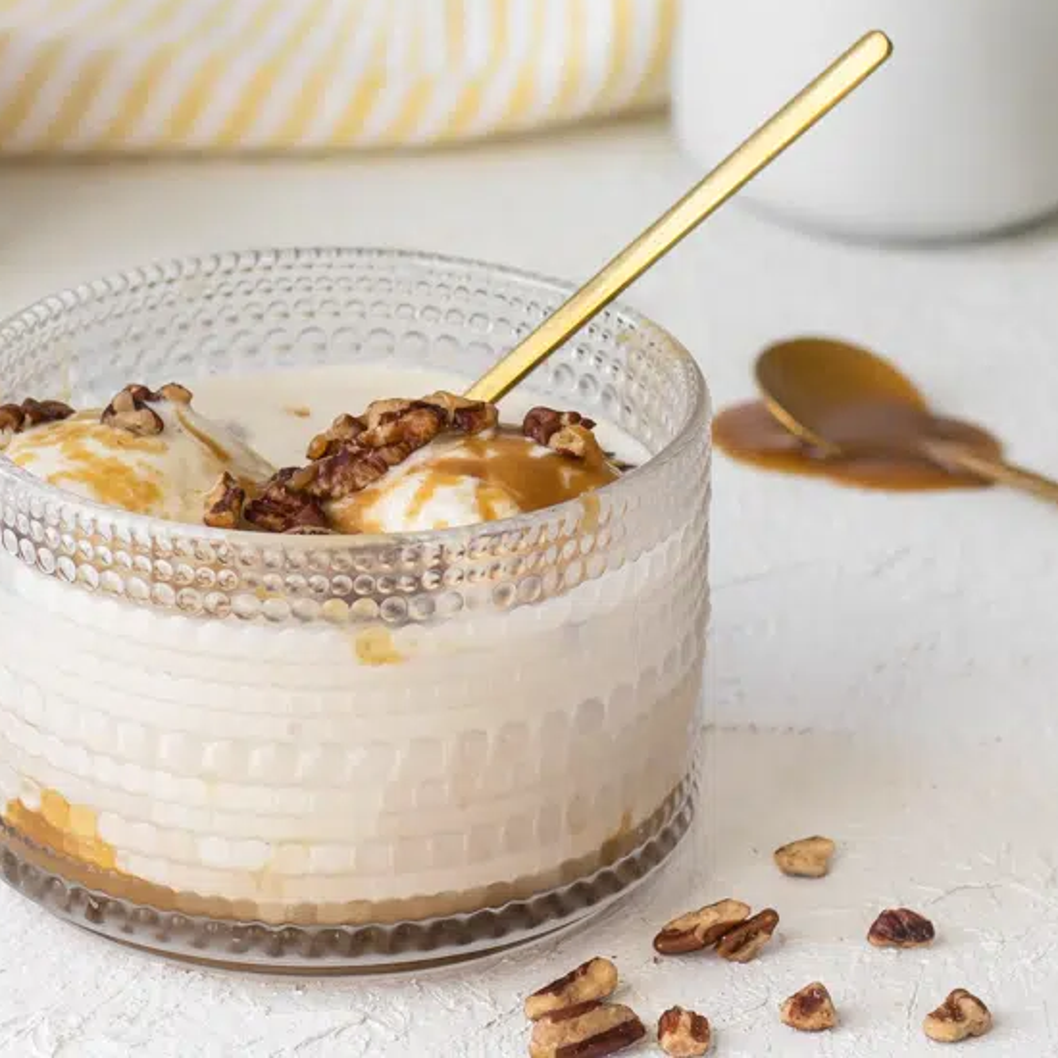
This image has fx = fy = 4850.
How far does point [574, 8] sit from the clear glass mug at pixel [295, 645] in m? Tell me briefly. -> Looks like 0.332 metres.
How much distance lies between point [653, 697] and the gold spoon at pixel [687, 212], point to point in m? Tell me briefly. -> About 0.070 metres apart.
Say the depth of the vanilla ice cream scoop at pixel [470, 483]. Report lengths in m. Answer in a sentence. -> It's roughly 0.670 metres from the lens.
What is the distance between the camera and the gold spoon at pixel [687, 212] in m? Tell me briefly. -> Depth: 0.698 metres.
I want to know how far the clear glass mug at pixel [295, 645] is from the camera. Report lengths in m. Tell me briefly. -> 0.650 metres from the camera.
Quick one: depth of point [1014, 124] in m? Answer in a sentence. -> The camera is 0.894 metres from point [1014, 124].
